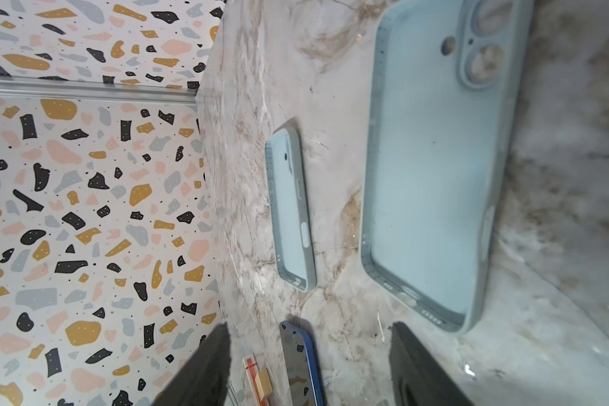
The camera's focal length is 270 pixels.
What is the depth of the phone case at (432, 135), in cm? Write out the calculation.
Physical size ≈ 7.7 cm
Opposite edges: (368, 125), (508, 149)
Size in pixels = sqrt((508 - 368)^2 + (149 - 125)^2) = 142 px
Depth = focal length * physical size / size in pixels = 270 * 7.7 / 142 = 14.6 cm
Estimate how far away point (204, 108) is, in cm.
63.6
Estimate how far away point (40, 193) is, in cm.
60.9
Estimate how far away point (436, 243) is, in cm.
13.8
